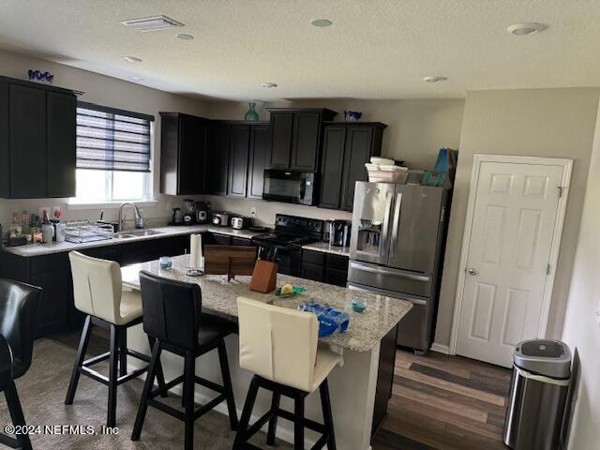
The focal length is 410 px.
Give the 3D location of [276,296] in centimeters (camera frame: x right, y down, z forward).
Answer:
(-15, 46, 265)

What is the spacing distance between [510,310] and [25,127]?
15.6ft

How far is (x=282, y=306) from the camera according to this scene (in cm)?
249

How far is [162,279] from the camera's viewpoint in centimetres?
222

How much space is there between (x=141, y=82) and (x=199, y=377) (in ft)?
11.8

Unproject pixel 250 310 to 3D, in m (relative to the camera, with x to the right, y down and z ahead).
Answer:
(-0.24, 0.41, 1.98)

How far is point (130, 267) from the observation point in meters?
3.11

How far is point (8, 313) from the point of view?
86.6 inches

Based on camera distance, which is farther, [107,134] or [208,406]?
[107,134]

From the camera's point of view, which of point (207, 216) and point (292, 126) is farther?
point (207, 216)

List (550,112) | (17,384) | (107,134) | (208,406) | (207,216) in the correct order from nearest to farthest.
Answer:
(208,406) < (17,384) < (550,112) < (107,134) < (207,216)

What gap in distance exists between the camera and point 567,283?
3.63m

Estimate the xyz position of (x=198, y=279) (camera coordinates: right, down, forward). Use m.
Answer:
(-0.72, 0.39, 2.90)

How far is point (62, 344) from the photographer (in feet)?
12.2

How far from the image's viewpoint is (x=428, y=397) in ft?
10.8

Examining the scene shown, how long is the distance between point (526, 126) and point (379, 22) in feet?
6.93

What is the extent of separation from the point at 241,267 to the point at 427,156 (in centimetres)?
278

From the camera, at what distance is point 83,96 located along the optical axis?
4.41m

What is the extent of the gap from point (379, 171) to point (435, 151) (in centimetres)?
87

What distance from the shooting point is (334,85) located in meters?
4.15

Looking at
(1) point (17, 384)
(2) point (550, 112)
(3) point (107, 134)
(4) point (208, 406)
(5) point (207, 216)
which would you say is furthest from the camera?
(5) point (207, 216)

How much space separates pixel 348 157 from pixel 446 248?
5.03 feet

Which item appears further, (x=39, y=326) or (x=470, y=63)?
(x=39, y=326)
